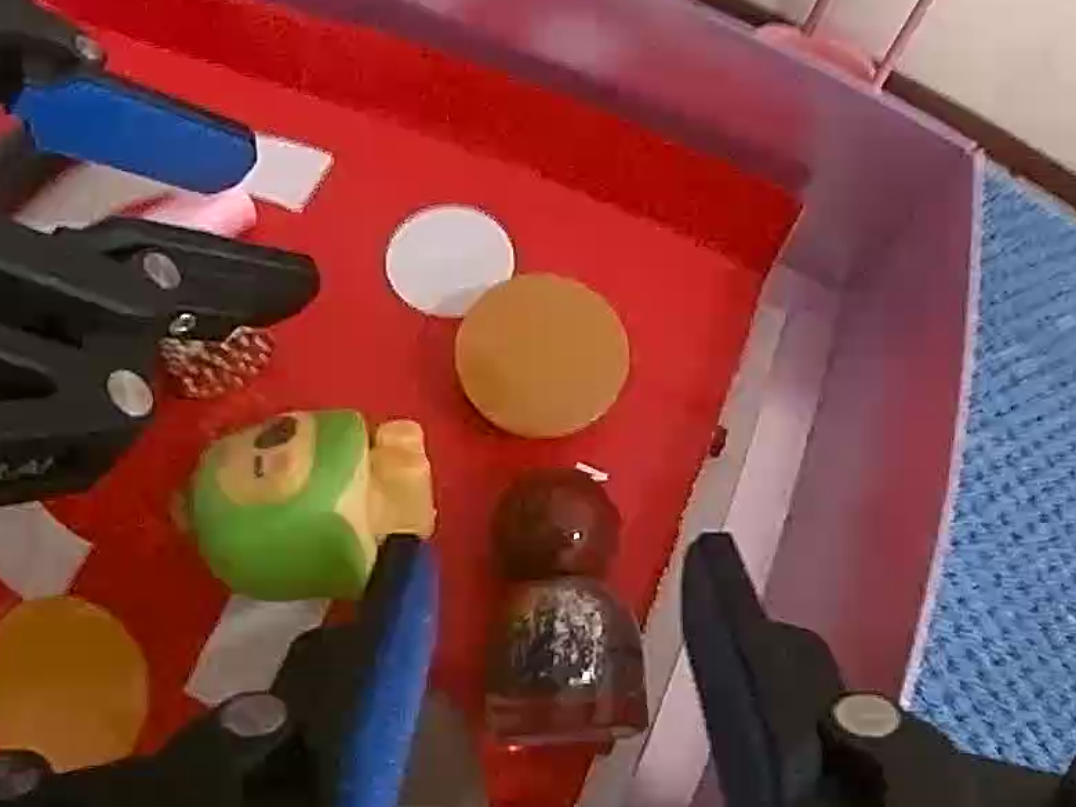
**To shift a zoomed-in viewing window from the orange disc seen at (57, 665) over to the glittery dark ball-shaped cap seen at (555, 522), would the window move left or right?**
right

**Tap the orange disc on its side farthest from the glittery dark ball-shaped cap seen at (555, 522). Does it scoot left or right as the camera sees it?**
right

